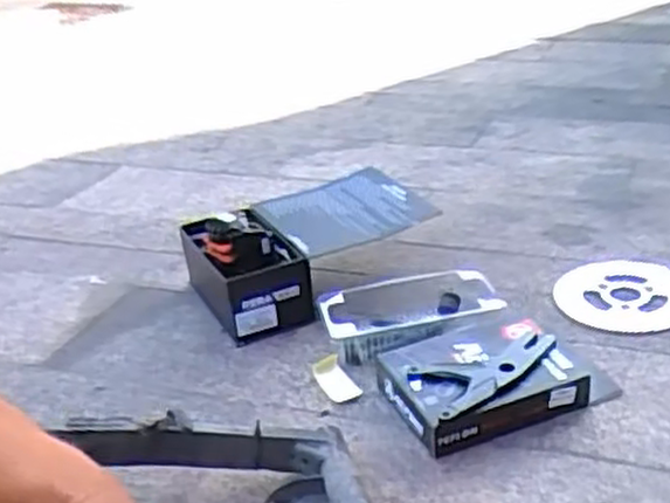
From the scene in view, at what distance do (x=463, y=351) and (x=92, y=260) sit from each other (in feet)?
1.95

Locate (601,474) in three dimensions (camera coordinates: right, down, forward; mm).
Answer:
(245, 204, 782)

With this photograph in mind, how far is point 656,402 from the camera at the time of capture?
862 millimetres

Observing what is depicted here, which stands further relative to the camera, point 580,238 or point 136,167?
point 136,167

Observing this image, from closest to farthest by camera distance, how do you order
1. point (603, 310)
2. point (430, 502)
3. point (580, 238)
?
point (430, 502) → point (603, 310) → point (580, 238)

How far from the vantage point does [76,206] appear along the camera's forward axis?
4.588 feet

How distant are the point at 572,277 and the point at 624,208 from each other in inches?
9.14

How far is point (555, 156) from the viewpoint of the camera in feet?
4.74

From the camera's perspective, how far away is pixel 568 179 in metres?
1.34

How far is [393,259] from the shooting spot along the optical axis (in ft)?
3.92

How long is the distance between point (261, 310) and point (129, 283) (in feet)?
0.77

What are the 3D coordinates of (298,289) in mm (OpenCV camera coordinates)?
(-42, 45, 1044)

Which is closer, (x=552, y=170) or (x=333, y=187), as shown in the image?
(x=333, y=187)

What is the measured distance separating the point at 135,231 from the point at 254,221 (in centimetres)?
28.1

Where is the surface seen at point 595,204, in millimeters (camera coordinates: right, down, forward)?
(384, -70, 1277)

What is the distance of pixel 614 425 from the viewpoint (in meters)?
0.83

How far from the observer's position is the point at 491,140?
1.54 m

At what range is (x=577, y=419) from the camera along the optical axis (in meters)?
0.85

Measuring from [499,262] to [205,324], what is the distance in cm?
39.1

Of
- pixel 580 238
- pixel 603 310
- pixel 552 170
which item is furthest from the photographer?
pixel 552 170

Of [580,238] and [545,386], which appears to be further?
[580,238]

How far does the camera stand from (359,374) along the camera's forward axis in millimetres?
952

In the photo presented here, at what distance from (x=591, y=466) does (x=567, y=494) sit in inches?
1.83
